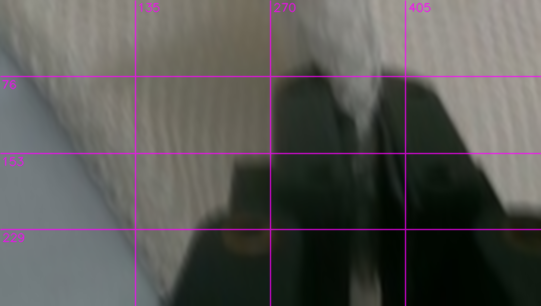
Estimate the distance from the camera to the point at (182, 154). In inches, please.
5.1 inches.

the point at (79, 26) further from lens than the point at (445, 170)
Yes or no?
Yes.

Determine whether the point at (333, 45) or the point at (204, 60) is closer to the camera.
Going with the point at (333, 45).

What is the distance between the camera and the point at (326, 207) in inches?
It's 3.1 inches away.

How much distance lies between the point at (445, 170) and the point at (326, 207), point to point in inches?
Looks like 0.6 inches.

